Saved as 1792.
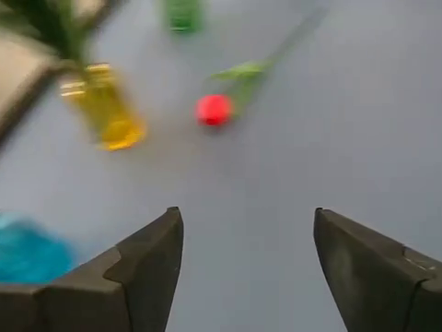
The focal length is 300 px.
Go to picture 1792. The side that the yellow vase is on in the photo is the left.
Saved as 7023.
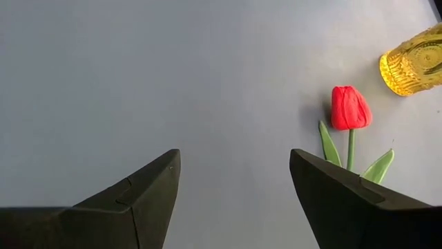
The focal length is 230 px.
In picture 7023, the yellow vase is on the right.
